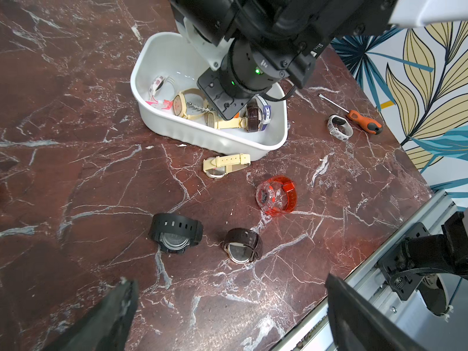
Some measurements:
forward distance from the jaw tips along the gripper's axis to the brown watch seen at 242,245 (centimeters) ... 13.3
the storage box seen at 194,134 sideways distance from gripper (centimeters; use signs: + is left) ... 5.4
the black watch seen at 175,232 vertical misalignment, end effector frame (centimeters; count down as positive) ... 5.7
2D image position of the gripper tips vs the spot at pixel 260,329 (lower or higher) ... higher
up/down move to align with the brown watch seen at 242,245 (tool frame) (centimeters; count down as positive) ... 11.0
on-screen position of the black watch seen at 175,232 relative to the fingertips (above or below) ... above
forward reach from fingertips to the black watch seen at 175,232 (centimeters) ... 9.7
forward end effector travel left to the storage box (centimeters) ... 22.3
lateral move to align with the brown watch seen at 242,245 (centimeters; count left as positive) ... -1.6
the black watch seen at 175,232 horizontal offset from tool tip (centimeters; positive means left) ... 5.9
